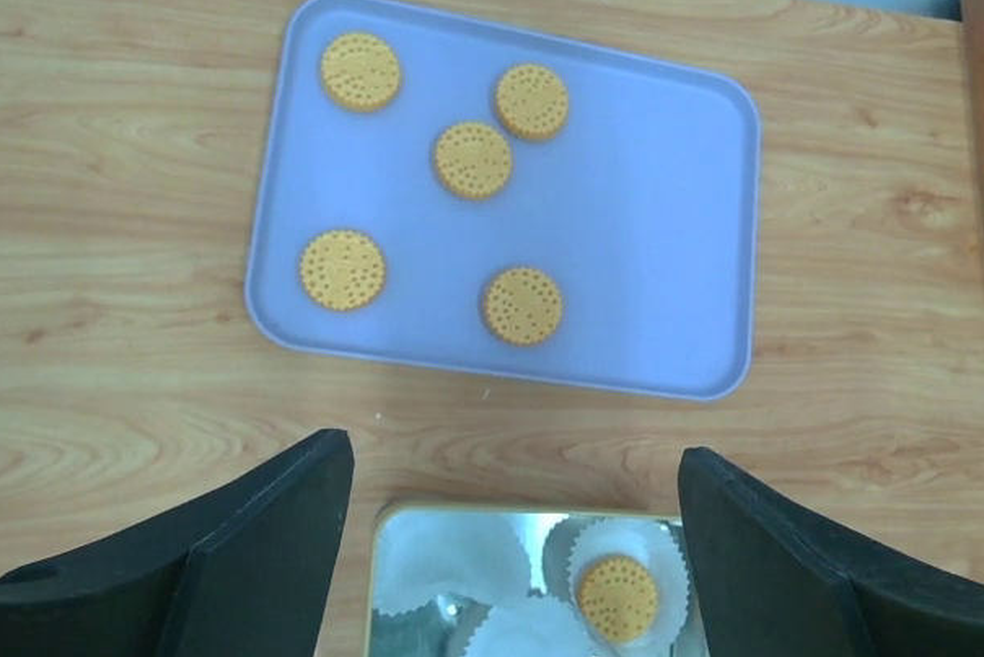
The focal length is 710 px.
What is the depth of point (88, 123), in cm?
39.4
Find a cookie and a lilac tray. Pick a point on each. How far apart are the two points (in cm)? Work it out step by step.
Cookie: pixel (342, 269), depth ~ 40.3 cm
Lilac tray: pixel (621, 212), depth ~ 45.3 cm
Offset in the image plane ~ 17.3 cm
Depth offset = 45.3 - 40.3 = 5.0 cm
Distance = sqrt(offset in the image plane**2 + depth offset**2) = sqrt(17.3**2 + 5.0**2) = 18.0 cm
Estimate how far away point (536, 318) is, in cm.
42.5
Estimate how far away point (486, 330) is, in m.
0.424
